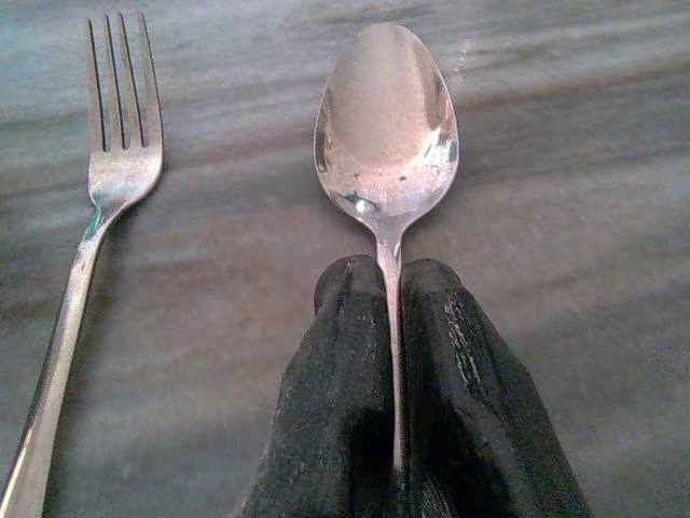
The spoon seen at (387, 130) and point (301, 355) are 7.1 centimeters apart.
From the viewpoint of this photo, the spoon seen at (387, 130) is 12.0 centimeters away.
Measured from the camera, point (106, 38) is 17.2 centimeters away.
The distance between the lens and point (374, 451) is 6.2 centimeters.
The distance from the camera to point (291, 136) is 13.2 centimeters.
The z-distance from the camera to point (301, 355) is 7.5 centimeters.
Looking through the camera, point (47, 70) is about 16.1 centimeters away.
